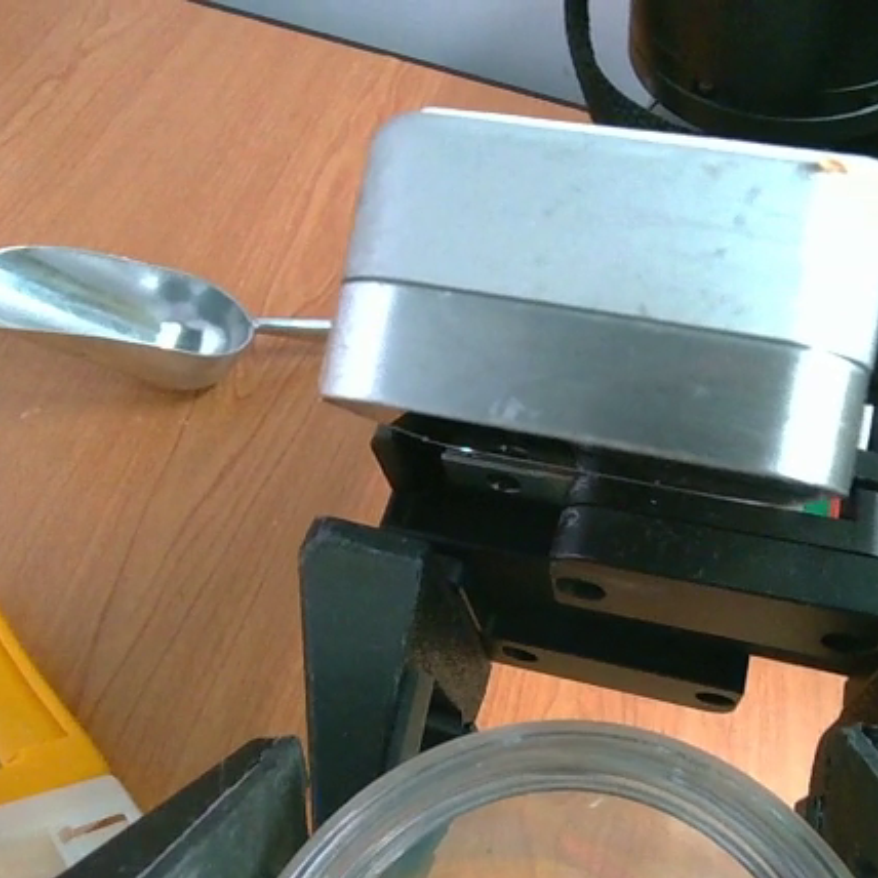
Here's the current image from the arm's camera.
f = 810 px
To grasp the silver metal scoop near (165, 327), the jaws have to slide left.
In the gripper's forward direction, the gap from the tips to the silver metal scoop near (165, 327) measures 30 cm.
